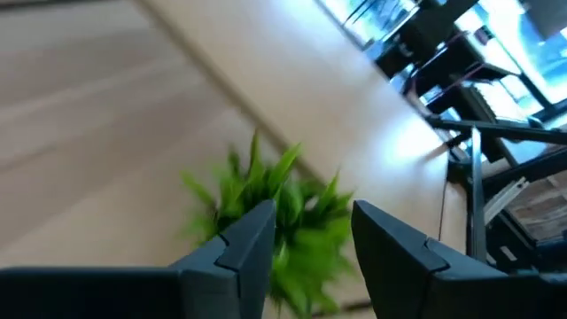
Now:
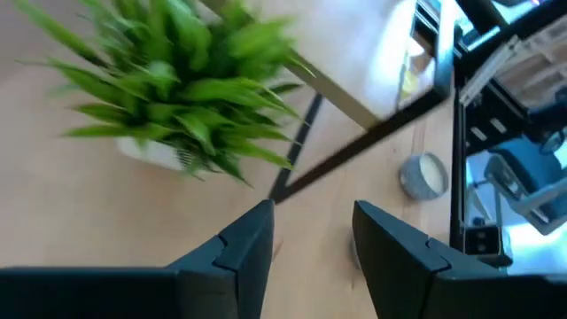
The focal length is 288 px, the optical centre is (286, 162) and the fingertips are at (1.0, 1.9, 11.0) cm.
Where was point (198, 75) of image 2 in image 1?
[293, 227]
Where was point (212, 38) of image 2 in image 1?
[302, 202]
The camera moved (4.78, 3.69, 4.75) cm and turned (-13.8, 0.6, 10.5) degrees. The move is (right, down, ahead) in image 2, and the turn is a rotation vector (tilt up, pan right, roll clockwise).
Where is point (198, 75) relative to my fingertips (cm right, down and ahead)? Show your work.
Match in image 1: (293, 227)
Lens distortion: small
With the camera's turn undone = (293, 227) rotated by (13.8, -0.6, -10.5) degrees = (295, 155)
Shift in x = 295 - 198 = 97 px
Pixels from centre = 295 - 286 = 9 px
Depth = (focal length × move right - pixels from centre × move ahead) / shift = (288 × 4.78 - 9 × 4.75) / 97 = (1376.64 - 42.75) / 97 = 1333.89 / 97 = 13.8 cm
Right of the camera = (x - centre x) × depth / focal length = (198 - 286) × 13.8 / 288 = -4.2 cm
Down from the camera = (y - centre y) × depth / focal length = (75 - 162) × 13.8 / 288 = -4.2 cm
From the fingertips = (right, down, depth) - fingertips = (-4.2, -4.2, 13.8) - (1.0, 1.9, 11.0) = (-5.2, -6.1, 2.8) cm
Would closing now pinch that exact spot? no
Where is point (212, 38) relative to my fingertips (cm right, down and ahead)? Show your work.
Match in image 1: (302, 202)
Lens distortion: small
With the camera's turn undone = (302, 202) rotated by (13.8, -0.6, -10.5) degrees = (300, 129)
Shift in y = 129 - 38 = 91 px
Pixels from centre = 129 - 162 = -33 px
Depth = (focal length × move down - pixels from centre × move ahead) / shift = (288 × 3.69 - (-33) × 4.75) / 91 = (1062.72 - (-156.75)) / 91 = 1219.47 / 91 = 13.4 cm
Right of the camera = (x - centre x) × depth / focal length = (212 - 286) × 13.4 / 288 = -3.4 cm
Down from the camera = (y - centre y) × depth / focal length = (38 - 162) × 13.4 / 288 = -5.8 cm
From the fingertips = (right, down, depth) - fingertips = (-3.4, -5.8, 13.4) - (1.0, 1.9, 11.0) = (-4.4, -7.7, 2.4) cm
Would closing now pinch that exact spot? no
